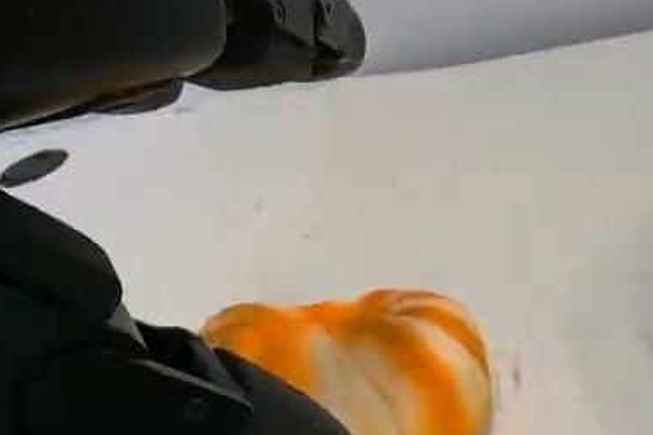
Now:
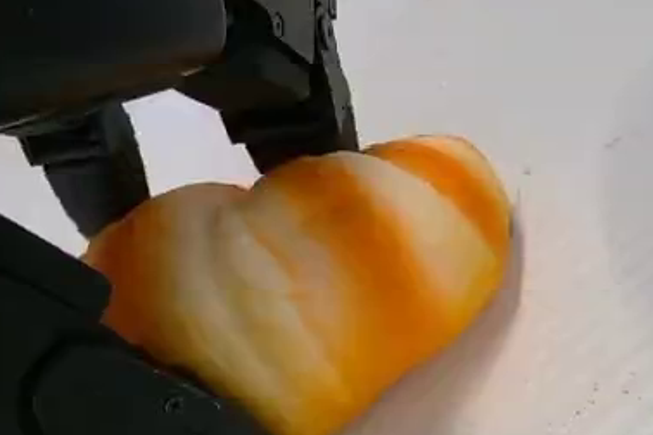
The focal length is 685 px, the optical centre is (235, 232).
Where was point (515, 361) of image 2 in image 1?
out of view
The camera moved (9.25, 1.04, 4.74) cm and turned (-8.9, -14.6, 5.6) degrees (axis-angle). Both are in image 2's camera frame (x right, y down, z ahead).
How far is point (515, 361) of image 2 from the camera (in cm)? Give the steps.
Same point in image 1: out of view, so can't triangulate
Depth ≈ 13.6 cm
